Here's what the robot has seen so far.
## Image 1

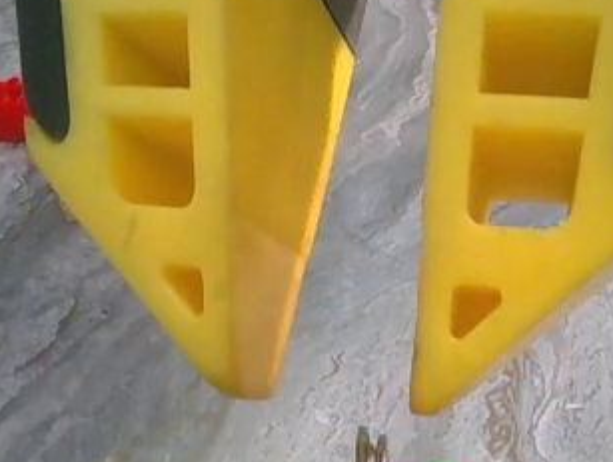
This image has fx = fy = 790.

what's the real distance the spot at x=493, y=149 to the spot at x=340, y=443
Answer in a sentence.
The estimated distance from the spot at x=340, y=443 to the spot at x=493, y=149 is 21.9 centimeters.
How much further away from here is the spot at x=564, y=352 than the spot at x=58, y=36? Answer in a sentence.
Taking the spot at x=58, y=36 as the reference, the spot at x=564, y=352 is farther away by 20.3 centimeters.
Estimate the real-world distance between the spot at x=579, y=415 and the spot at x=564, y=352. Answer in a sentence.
The 3D distance between the spot at x=579, y=415 and the spot at x=564, y=352 comes to 2.7 centimeters.
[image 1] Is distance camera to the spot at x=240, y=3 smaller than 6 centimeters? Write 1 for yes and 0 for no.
0
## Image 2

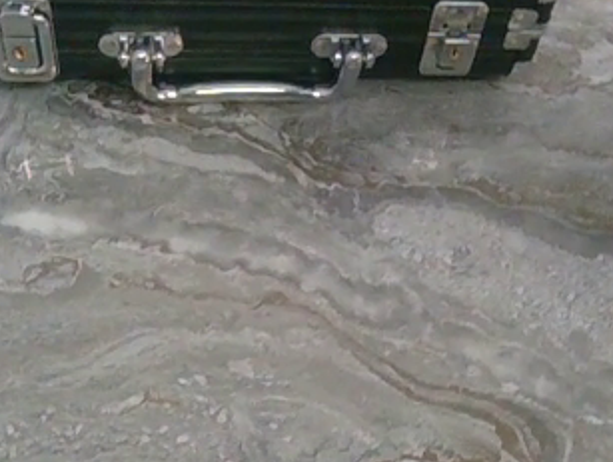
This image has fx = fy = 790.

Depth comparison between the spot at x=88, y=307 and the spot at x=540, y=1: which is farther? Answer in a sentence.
Of the spot at x=88, y=307 and the spot at x=540, y=1, the one sitting further away is the spot at x=540, y=1.
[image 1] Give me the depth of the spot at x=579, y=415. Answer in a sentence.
By my estimate, the spot at x=579, y=415 is 27.2 centimeters from the camera.
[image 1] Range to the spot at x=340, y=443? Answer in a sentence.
The spot at x=340, y=443 appears at a camera distance of 28.1 centimeters.
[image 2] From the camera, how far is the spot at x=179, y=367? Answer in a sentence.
The camera is separated from the spot at x=179, y=367 by 28.9 centimeters.
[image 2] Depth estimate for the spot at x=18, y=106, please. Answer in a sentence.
By my estimate, the spot at x=18, y=106 is 36.8 centimeters from the camera.
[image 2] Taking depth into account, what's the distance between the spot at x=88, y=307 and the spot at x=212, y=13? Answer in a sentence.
The spot at x=88, y=307 and the spot at x=212, y=13 are 13.9 centimeters apart.
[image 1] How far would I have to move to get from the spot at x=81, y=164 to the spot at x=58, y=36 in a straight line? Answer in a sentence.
The distance of the spot at x=81, y=164 from the spot at x=58, y=36 is about 1.4 centimeters.
